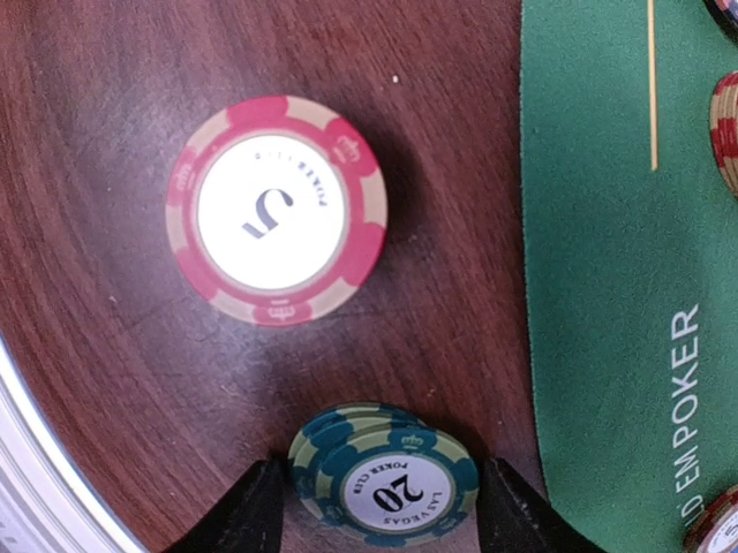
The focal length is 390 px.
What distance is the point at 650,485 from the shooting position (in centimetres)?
9.2

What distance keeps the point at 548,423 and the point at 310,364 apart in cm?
6.1

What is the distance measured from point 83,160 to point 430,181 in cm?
9.0

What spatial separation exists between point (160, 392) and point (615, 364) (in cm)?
11.9

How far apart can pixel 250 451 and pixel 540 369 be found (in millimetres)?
76

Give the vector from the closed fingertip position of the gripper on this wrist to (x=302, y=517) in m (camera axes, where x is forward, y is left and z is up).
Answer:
(0.005, 0.023, -0.016)

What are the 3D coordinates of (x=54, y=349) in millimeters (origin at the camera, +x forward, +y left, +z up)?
(91, 98, -23)

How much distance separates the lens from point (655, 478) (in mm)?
91

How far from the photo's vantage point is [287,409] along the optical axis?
9.1 centimetres

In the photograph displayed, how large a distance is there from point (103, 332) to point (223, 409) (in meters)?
0.040

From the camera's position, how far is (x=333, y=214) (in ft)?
0.204

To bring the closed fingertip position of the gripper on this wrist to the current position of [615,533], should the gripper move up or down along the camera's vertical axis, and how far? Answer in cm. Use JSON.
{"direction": "down", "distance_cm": 3.5}

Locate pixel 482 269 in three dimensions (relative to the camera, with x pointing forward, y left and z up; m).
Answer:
(0.084, -0.024, 0.001)

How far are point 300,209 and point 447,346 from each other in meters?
0.046

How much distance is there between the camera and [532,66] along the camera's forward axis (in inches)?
2.88

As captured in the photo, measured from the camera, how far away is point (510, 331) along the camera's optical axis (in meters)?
0.086

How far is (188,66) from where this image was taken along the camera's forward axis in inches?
3.03

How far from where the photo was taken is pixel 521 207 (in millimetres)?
81

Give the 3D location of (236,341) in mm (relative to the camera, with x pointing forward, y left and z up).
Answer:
(88, 33, -16)

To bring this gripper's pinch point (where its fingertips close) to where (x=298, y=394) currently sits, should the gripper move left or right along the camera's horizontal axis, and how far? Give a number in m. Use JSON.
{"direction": "left", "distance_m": 0.020}

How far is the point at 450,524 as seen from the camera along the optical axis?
0.085 meters

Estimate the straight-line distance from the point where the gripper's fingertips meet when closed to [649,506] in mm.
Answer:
95
